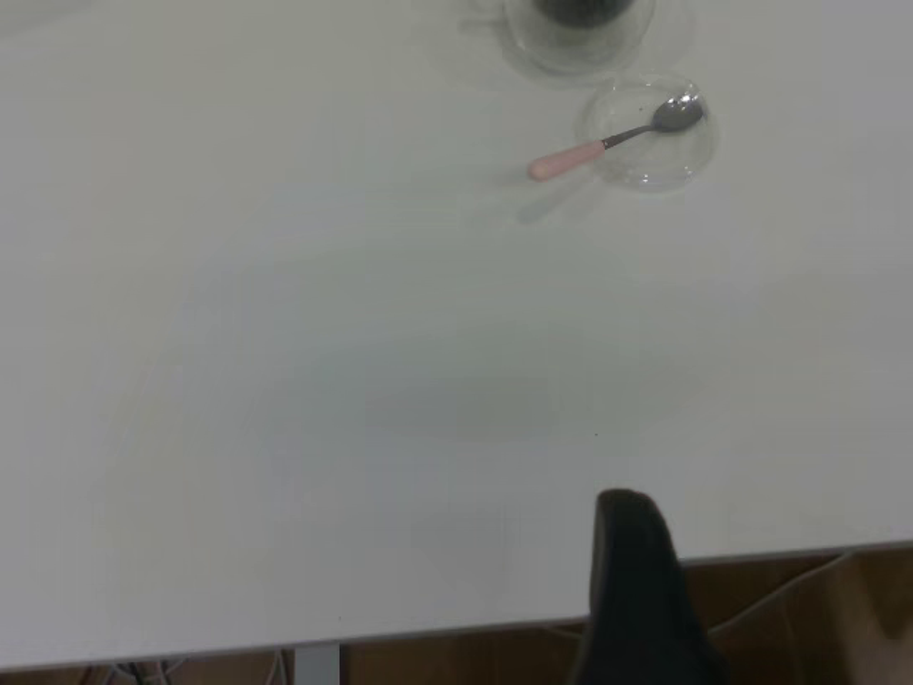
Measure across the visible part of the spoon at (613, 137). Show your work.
Real size ≈ 12.6 cm
Endpoints: (528, 168), (701, 106)
Size in pixels = √((701 − 528)² + (168 − 106)²) = 184 px
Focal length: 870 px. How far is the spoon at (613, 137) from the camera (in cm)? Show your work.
Distance from the camera = focal length × real size / size in pixels = 870 × 12.6 / 184 = 59.6 cm
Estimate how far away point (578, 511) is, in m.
0.476
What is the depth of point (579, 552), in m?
0.467
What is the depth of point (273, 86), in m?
0.607
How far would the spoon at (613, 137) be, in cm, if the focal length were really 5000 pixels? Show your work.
Distance from the camera = focal length × real size / size in pixels = 5000 × 12.6 / 184 = 342.4 cm
